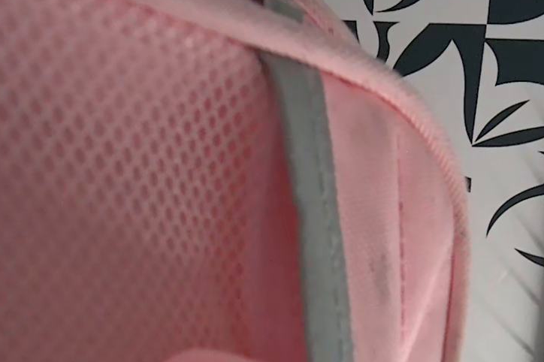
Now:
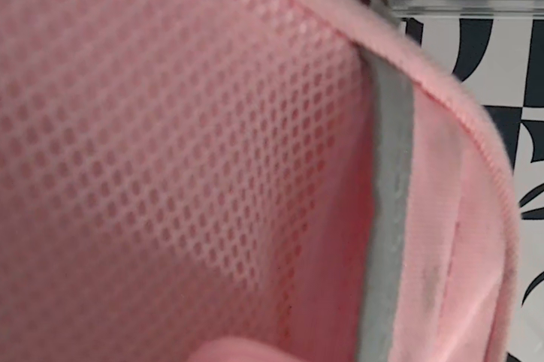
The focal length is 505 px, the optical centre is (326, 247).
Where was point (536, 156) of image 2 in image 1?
[500, 78]
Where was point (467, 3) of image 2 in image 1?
out of view
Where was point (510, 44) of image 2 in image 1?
out of view
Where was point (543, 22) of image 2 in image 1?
out of view
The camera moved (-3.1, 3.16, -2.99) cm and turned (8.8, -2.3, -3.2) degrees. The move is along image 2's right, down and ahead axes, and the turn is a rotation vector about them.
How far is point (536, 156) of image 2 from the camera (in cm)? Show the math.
Same point in image 1: (500, 78)
Lens distortion: small, but non-square pixels can throw off triangulation
Estimated depth ≈ 78.6 cm
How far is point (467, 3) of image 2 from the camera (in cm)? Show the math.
Same point in image 1: out of view, so can't triangulate
Estimated depth ≈ 79.4 cm
